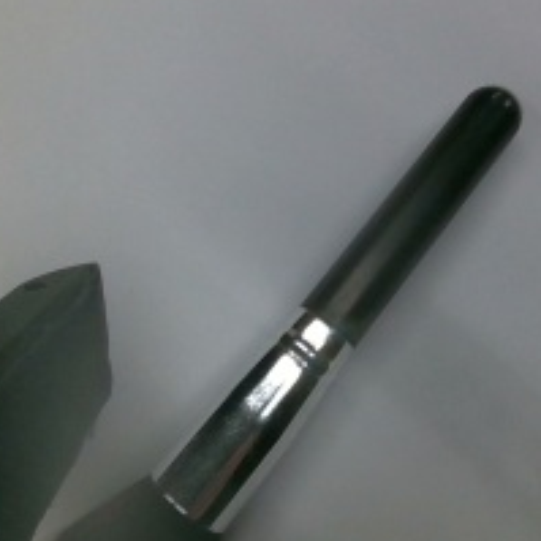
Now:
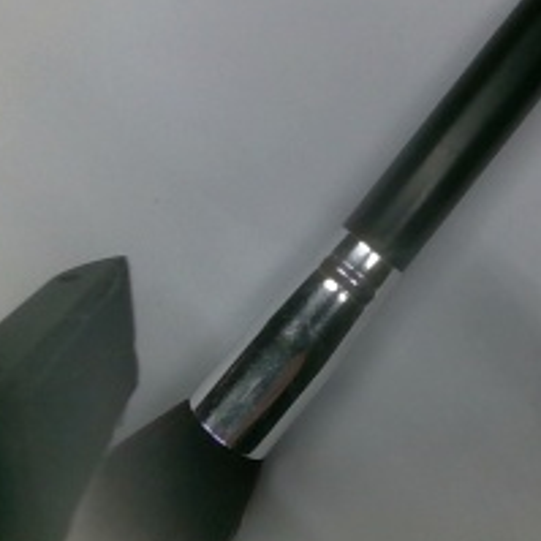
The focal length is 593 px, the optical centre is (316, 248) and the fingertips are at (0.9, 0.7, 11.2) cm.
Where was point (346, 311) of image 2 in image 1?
[302, 383]
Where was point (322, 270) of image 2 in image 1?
[281, 344]
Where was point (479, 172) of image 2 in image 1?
[418, 262]
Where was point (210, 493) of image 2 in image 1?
out of view
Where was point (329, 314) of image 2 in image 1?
[287, 384]
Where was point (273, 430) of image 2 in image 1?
[231, 505]
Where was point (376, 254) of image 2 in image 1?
[330, 329]
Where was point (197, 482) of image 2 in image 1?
out of view
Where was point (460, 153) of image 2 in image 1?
[400, 244]
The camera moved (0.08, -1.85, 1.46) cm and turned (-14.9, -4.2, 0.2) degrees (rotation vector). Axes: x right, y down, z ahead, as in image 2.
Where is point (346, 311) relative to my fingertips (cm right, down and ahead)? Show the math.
Match in image 1: (302, 383)
Lens distortion: small
Corrected for the turn = (302, 383) rotated by (14.9, 4.2, -0.2) degrees = (346, 226)
Parallax in y = 226 - 311 = -85 px
Pixels from centre = 226 - 248 = -22 px
Depth = (focal length * move down - pixels from centre * move ahead) / parallax = (593 * (-1.85) - (-22) * 1.46) / (-85) = (-1097.05 - (-32.12)) / (-85) = -1064.93 / (-85) = 12.5 cm
Right of the camera = (x - centre x) * depth / focal length = (346 - 316) * 12.5 / 593 = 0.6 cm
Down from the camera = (y - centre y) * depth / focal length = (311 - 248) * 12.5 / 593 = 1.3 cm
Offset = (right, down, depth) - fingertips = (0.6, 1.3, 12.5) - (0.9, 0.7, 11.2) = (-0.3, 0.6, 1.3) cm
Between the fingers? maybe
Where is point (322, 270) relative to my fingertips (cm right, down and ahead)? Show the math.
Match in image 1: (281, 344)
Lens distortion: small
Corrected for the turn = (281, 344) rotated by (14.9, 4.2, -0.2) degrees = (325, 189)
Parallax in y = 189 - 270 = -81 px
Pixels from centre = 189 - 248 = -59 px
Depth = (focal length * move down - pixels from centre * move ahead) / parallax = (593 * (-1.85) - (-59) * 1.46) / (-81) = (-1097.05 - (-86.14)) / (-81) = -1010.91 / (-81) = 12.5 cm
Right of the camera = (x - centre x) * depth / focal length = (322 - 316) * 12.5 / 593 = 0.1 cm
Down from the camera = (y - centre y) * depth / focal length = (270 - 248) * 12.5 / 593 = 0.5 cm
Offset = (right, down, depth) - fingertips = (0.1, 0.5, 12.5) - (0.9, 0.7, 11.2) = (-0.8, -0.2, 1.3) cm
Between the fingers? maybe
